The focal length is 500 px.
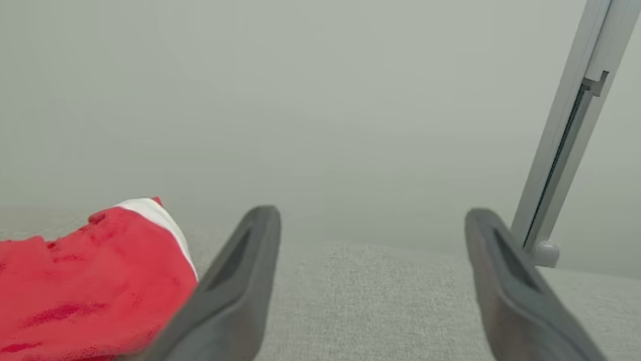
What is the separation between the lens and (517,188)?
2.222ft

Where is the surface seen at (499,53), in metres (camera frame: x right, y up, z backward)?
(0.228, 0.161, -0.604)

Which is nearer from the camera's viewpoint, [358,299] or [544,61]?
[358,299]

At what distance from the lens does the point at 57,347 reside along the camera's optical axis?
0.748 feet

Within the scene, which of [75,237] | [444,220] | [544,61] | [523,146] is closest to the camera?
[75,237]

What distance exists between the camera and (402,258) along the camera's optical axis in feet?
1.369

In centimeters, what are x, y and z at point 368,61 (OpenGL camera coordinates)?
(6.3, 15.0, -62.8)

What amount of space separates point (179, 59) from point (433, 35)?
1.050ft

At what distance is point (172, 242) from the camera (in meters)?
0.320

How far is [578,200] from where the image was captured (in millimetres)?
675

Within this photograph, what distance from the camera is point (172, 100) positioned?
68.0cm

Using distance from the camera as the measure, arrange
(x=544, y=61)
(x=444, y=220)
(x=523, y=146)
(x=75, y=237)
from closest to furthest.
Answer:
1. (x=75, y=237)
2. (x=544, y=61)
3. (x=523, y=146)
4. (x=444, y=220)

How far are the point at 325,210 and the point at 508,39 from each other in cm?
34.0

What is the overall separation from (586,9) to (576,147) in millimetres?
183

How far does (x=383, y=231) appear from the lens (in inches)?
28.55

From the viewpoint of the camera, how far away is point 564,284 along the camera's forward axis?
403 millimetres

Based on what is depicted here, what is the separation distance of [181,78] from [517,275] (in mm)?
637

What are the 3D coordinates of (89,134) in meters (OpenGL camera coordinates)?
(-0.306, 0.060, -0.714)

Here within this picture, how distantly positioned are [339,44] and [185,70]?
19.9 cm

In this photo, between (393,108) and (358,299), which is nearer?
(358,299)

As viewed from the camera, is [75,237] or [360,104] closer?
[75,237]

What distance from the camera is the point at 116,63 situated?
2.187 feet

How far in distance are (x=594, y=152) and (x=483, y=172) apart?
0.511 ft
